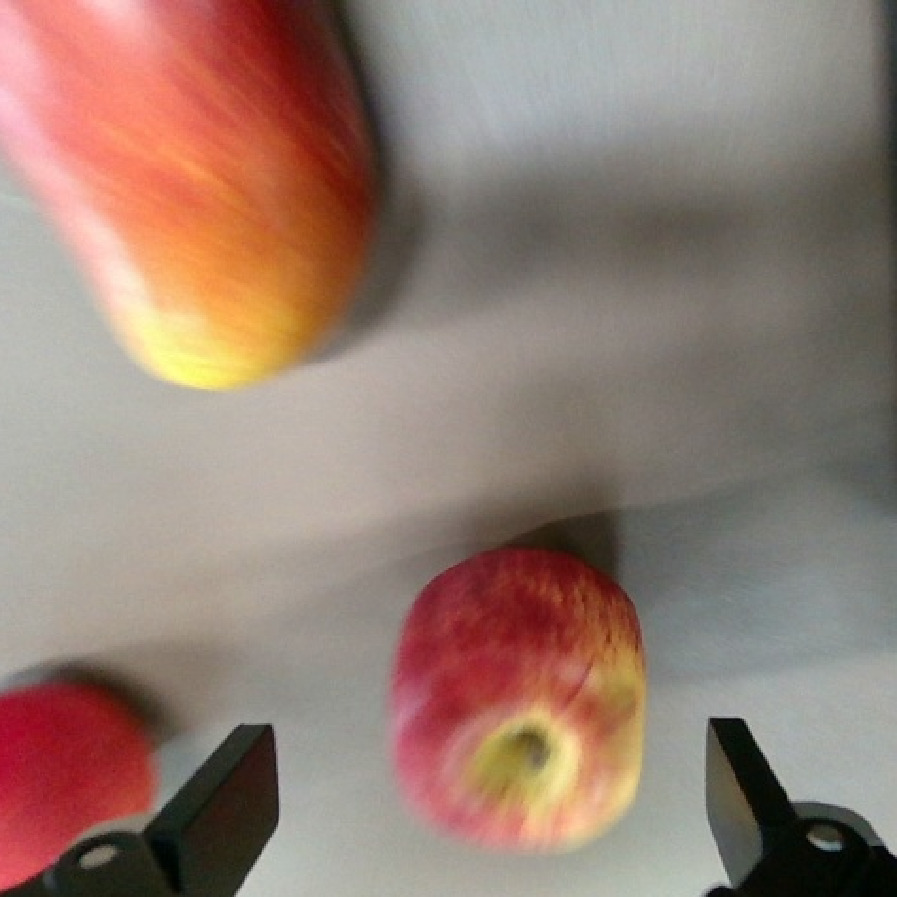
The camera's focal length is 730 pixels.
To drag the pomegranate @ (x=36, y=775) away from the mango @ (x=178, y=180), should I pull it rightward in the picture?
no
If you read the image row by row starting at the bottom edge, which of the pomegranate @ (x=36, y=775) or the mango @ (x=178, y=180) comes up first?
the pomegranate
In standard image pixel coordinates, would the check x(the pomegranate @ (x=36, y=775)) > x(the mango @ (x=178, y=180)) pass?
no
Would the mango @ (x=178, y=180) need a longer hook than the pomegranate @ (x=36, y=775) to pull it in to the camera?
no
